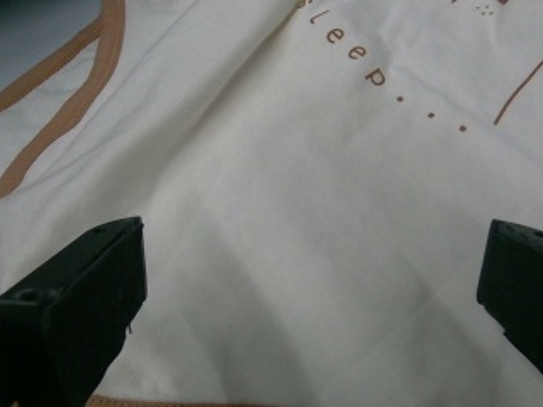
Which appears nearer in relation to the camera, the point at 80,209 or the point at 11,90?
the point at 80,209

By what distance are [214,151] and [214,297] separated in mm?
62

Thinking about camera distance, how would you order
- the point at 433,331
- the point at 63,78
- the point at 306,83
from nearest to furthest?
the point at 433,331 < the point at 306,83 < the point at 63,78

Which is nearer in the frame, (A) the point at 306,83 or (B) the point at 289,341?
(B) the point at 289,341

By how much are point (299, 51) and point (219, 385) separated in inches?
5.84

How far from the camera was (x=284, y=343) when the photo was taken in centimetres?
11.7

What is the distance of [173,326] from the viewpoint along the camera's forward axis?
0.407ft

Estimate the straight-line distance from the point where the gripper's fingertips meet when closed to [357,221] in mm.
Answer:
30

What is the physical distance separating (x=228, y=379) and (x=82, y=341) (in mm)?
63

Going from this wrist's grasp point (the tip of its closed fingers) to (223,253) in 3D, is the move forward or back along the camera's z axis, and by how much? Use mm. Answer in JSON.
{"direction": "forward", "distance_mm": 22}

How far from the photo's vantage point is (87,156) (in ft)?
0.537

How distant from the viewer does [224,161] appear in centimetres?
15.3

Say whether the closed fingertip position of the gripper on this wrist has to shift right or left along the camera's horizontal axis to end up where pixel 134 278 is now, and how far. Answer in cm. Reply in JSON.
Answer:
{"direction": "left", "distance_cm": 4.0}

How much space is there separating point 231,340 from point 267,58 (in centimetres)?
13.0

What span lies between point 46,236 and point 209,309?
7.4cm

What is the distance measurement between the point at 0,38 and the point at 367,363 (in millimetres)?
264

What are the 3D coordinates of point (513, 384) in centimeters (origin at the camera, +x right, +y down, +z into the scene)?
(6.9, 5.1, 10.3)

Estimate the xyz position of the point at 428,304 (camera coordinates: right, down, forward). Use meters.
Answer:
(0.050, 0.032, 0.116)

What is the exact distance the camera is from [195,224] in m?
0.141

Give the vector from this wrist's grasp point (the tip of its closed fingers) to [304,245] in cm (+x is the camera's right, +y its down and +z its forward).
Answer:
(0.2, 0.8, 1.9)

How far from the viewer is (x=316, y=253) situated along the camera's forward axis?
13.0 cm

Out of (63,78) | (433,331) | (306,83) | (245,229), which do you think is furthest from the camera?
(63,78)

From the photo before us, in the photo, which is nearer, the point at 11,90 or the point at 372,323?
the point at 372,323

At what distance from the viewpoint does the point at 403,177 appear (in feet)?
0.455

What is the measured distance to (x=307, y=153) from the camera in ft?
0.491

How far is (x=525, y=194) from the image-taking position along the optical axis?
0.129m

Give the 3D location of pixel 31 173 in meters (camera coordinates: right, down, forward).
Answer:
(-0.107, -0.013, 0.164)
